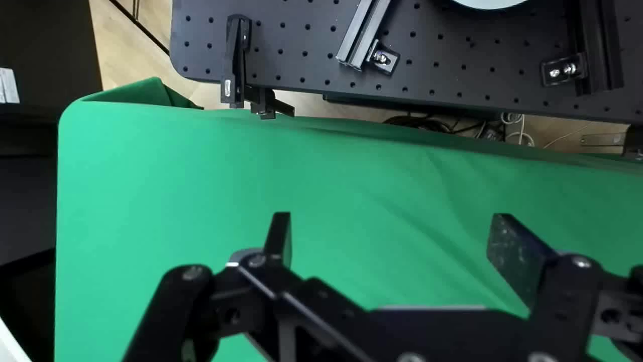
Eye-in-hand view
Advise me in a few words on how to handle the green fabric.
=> Lift gently by an edge, avoiding snags.
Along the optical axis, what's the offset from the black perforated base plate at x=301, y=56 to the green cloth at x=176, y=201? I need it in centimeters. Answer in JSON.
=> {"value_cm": 20.1}
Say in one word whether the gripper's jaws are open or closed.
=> Open
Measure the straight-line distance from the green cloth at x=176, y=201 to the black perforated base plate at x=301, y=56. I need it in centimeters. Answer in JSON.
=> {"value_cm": 36.4}
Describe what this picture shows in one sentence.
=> A black gripper is held above a green cloth-covered surface, next to a black perforated plate with metal fixtures bolted to it.
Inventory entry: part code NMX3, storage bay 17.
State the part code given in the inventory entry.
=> The part code is NMX3.
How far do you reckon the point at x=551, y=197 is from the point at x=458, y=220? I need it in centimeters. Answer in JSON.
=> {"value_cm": 13.3}
